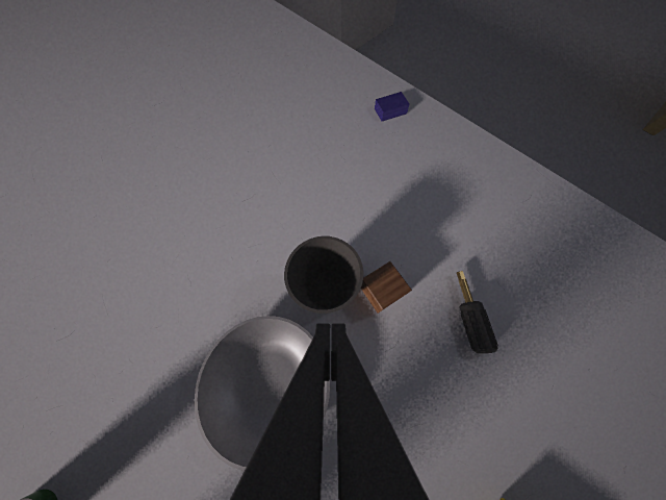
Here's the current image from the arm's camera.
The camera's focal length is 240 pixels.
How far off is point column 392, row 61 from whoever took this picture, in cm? Roughly 142.6 cm from the viewpoint.
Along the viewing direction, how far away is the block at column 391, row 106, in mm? 381 mm or so.
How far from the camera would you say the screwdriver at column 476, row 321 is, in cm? Somewhere near 25.7 cm.
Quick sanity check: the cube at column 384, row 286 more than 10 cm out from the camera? Yes.
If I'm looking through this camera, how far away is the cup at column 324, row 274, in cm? It's 30.3 cm away.
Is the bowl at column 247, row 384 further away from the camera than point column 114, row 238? No.
